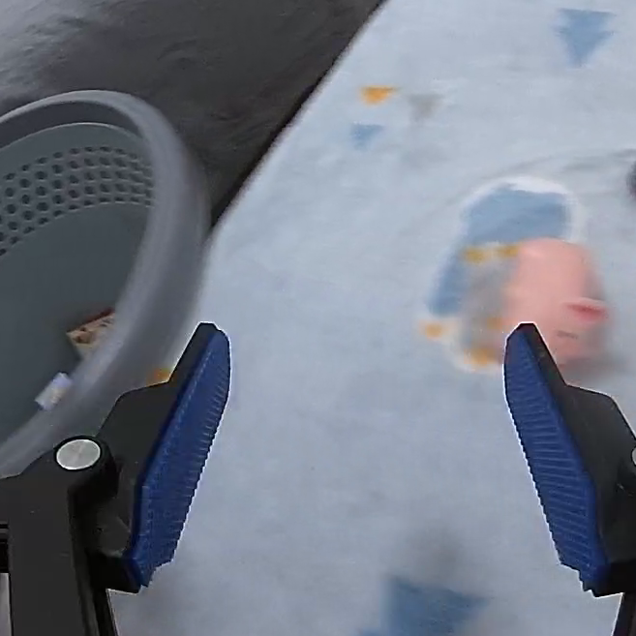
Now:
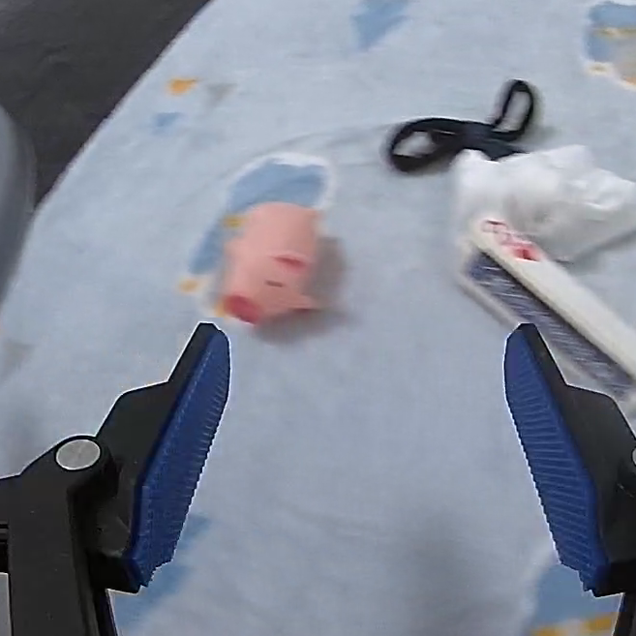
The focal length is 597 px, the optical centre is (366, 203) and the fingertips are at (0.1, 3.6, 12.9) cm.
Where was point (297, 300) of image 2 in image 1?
[581, 350]
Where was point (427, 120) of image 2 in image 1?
out of view
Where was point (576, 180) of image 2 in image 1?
out of view
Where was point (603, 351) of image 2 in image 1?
out of view
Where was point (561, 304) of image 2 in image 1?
out of view
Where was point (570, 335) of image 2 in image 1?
out of view
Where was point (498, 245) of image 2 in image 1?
out of view
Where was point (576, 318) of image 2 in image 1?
out of view
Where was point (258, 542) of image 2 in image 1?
[540, 618]
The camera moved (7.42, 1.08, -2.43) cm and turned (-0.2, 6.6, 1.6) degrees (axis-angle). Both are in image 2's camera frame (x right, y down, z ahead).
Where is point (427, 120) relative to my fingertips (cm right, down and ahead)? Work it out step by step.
Match in image 1: out of view, so can't triangulate
Estimated depth ~ 26.5 cm
Right of the camera = (x - centre x) * depth / focal length = (427 - 366) * 26.5 / 597 = 2.7 cm
Down from the camera = (y - centre y) * depth / focal length = (120 - 203) * 26.5 / 597 = -3.7 cm
Offset = (right, down, depth) - fingertips = (2.7, -3.7, 26.5) - (0.1, 3.6, 12.9) = (2.6, -7.3, 13.6) cm
Is that point where the fingertips would close? no
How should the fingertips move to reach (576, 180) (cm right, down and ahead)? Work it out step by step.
Match in image 1: out of view, so can't triangulate
Estimated depth ~ 21.2 cm
Right of the camera ~ 7.8 cm
Down from the camera ~ -0.9 cm
Offset = (right, down, depth) - fingertips = (7.8, -0.9, 21.2) - (0.1, 3.6, 12.9) = (7.7, -4.5, 8.3) cm
Is that point where the fingertips would close? no
